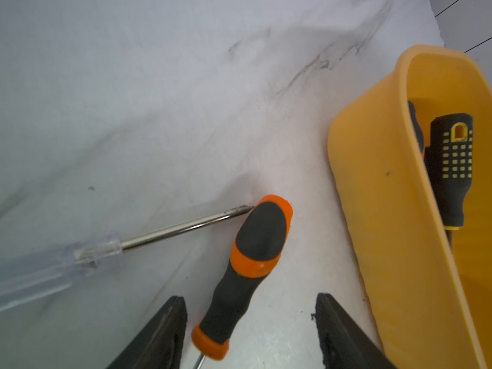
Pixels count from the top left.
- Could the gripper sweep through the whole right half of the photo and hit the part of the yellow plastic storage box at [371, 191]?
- Yes.
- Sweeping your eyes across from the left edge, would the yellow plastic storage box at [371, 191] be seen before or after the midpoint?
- After.
